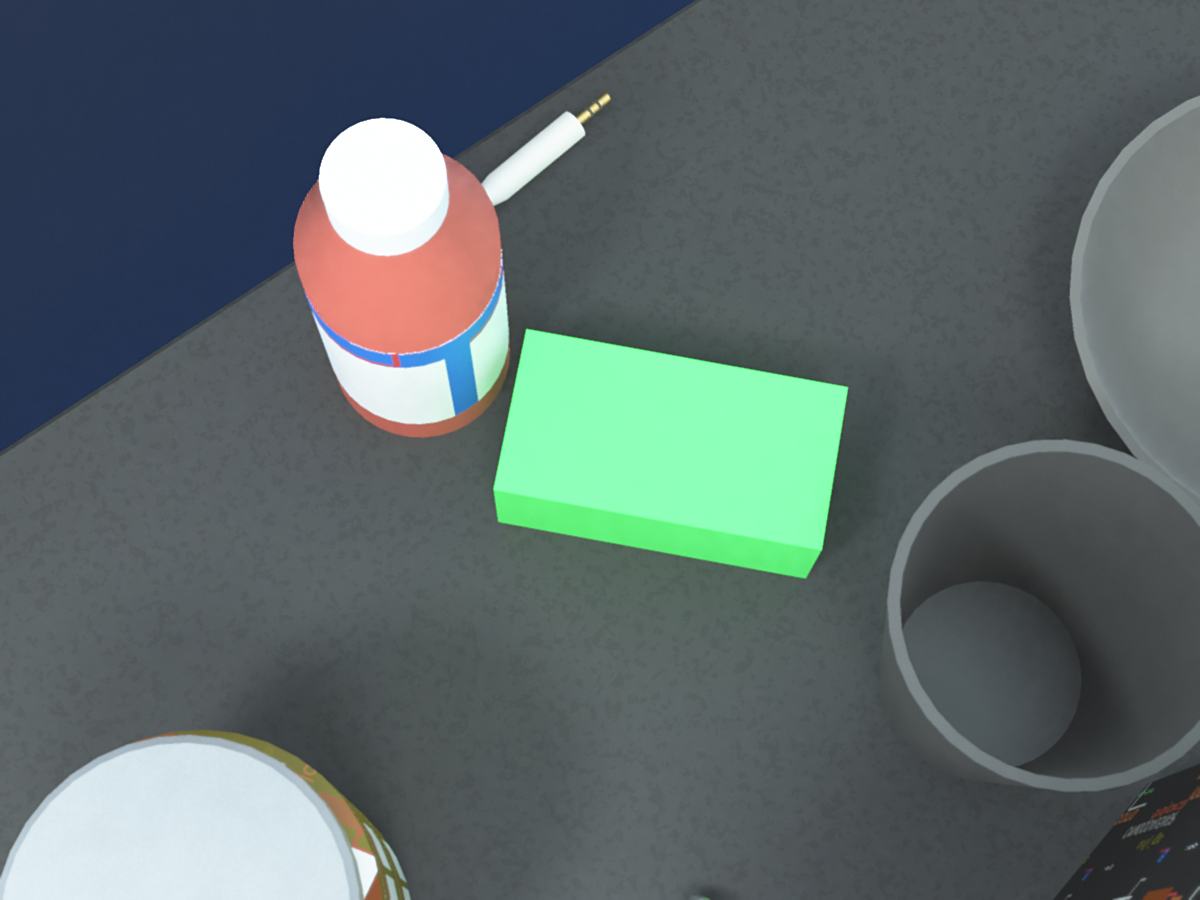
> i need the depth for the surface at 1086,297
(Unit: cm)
59.0 centimetres
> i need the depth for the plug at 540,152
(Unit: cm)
62.6 centimetres
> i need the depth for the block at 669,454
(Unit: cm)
57.0 centimetres
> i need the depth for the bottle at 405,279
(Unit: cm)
50.5 centimetres
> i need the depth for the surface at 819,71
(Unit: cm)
64.4 centimetres
